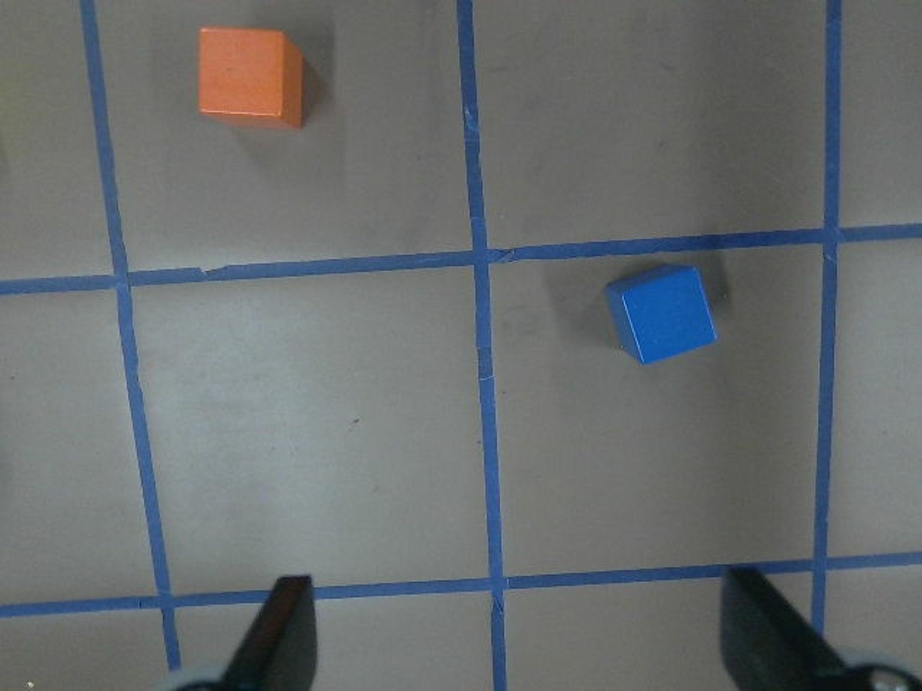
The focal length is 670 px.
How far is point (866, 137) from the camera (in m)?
0.443
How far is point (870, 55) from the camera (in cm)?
43.5
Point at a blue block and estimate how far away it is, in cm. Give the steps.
Position in the image: (657, 305)
Opposite edges: (617, 327), (705, 298)
Apparent span = sqrt((705 - 617)^2 + (327 - 298)^2) = 93 px
Physical span ≈ 5.6 cm
Depth = focal length * physical span / apparent span = 670 * 5.6 / 93 = 40.3 cm
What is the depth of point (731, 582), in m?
0.139
